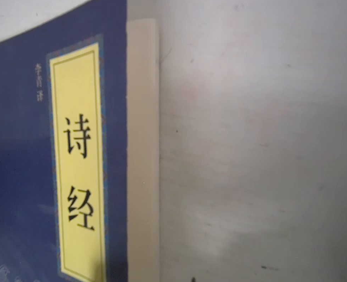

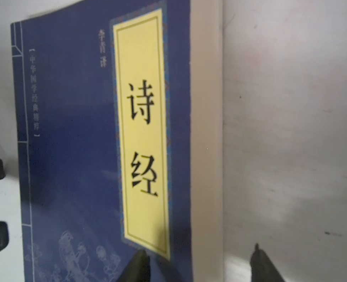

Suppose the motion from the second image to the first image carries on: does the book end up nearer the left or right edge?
left
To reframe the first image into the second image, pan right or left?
left
